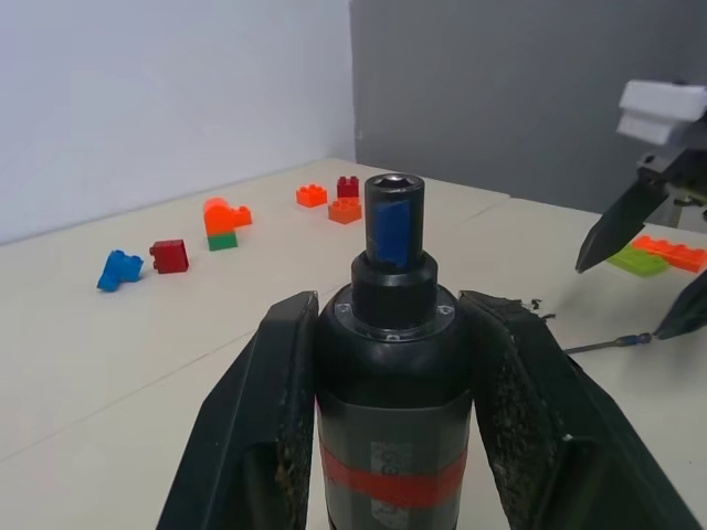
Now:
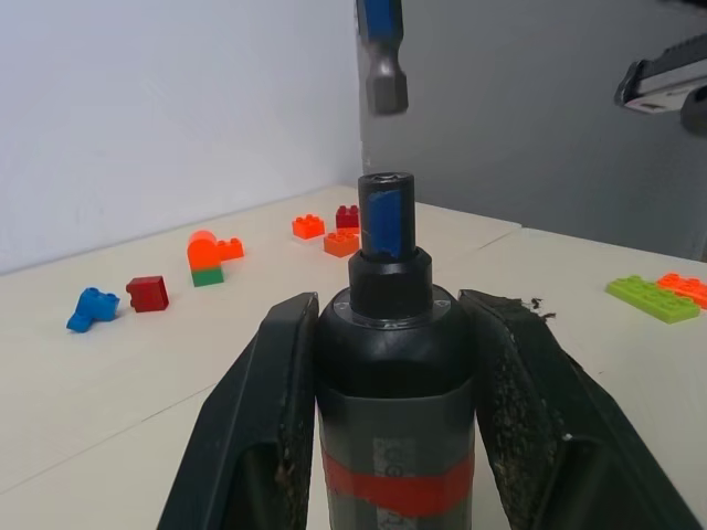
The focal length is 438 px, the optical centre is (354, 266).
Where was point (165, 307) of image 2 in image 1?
[186, 269]
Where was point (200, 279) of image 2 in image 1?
[215, 244]
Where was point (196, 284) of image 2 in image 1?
[211, 248]
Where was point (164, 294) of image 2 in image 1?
[184, 256]
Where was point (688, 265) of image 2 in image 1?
[658, 229]
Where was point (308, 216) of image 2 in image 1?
[311, 186]
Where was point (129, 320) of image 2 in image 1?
[153, 281]
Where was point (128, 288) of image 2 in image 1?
[152, 251]
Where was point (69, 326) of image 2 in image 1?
[99, 286]
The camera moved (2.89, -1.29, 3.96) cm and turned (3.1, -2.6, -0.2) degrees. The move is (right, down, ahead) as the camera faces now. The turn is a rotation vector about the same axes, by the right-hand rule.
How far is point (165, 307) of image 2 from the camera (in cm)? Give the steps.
Match in image 1: (186, 269)
Lens distortion: small
Without the rotation = (186, 269) rotated by (-3.1, 2.6, 0.2) degrees = (208, 292)
Disparity in x = 208 - 165 = 43 px
Pixels from centre = 208 - 354 = -146 px
Depth = (focal length × move right - pixels from centre × move ahead) / disparity = (438 × 2.89 - (-146) × 3.96) / 43 = (1265.82 - (-578.16)) / 43 = 1843.98 / 43 = 42.9 cm
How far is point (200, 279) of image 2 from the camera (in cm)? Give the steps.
Match in image 1: (215, 244)
Lens distortion: small
Without the rotation = (215, 244) rotated by (-3.1, 2.6, 0.2) degrees = (237, 267)
Disparity in x = 237 - 200 = 37 px
Pixels from centre = 237 - 354 = -117 px
Depth = (focal length × move right - pixels from centre × move ahead) / disparity = (438 × 2.89 - (-117) × 3.96) / 37 = (1265.82 - (-463.32)) / 37 = 1729.14 / 37 = 46.7 cm
